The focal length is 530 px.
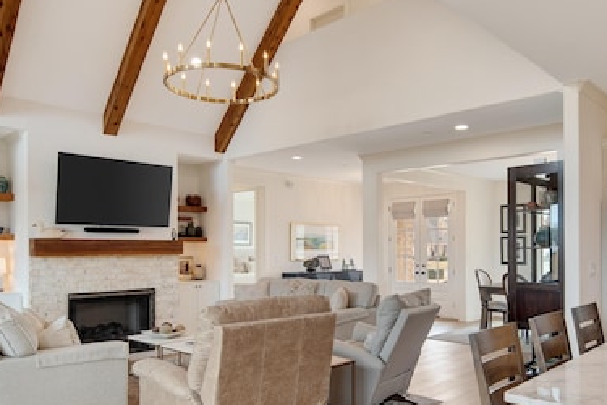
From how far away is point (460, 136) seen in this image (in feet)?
21.3

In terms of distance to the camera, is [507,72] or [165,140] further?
[165,140]

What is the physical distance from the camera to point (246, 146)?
25.5 ft

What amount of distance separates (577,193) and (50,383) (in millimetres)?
4061

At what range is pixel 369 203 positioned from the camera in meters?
7.74

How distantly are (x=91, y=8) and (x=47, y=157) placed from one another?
177 centimetres

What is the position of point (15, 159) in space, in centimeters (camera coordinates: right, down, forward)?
(-342, -49, 650)

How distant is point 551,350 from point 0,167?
6.54 metres

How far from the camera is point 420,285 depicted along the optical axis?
997 centimetres

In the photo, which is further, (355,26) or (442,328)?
(442,328)

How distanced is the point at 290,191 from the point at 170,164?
10.3 feet

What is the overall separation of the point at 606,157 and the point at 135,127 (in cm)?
555

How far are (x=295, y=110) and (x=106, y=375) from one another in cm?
431

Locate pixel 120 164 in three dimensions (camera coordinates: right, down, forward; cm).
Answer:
(-229, -46, 679)

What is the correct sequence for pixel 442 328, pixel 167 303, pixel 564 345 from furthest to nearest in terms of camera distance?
1. pixel 442 328
2. pixel 167 303
3. pixel 564 345

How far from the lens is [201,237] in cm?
827

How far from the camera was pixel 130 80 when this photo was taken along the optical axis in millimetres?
6335

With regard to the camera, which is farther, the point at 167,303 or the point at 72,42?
the point at 167,303

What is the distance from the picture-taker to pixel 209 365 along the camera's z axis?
8.79 feet

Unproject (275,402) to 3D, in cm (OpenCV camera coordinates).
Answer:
(-15, 111, 287)

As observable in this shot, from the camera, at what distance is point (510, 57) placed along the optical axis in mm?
4844

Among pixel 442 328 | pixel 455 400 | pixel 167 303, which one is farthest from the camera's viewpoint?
pixel 442 328

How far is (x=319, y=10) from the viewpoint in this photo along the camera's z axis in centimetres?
800
